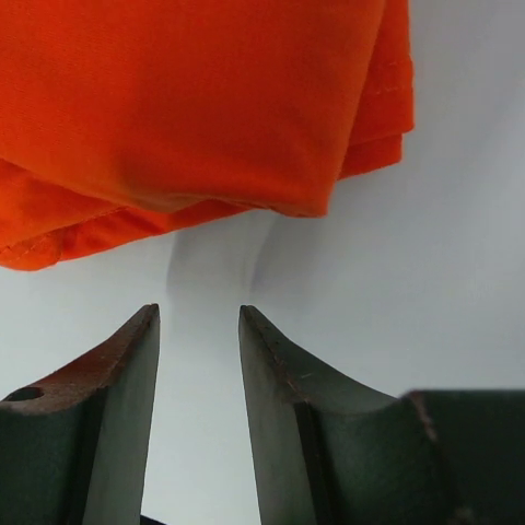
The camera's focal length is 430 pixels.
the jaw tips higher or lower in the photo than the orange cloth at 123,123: lower
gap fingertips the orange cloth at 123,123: 7.2 cm
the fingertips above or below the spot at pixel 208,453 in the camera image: above
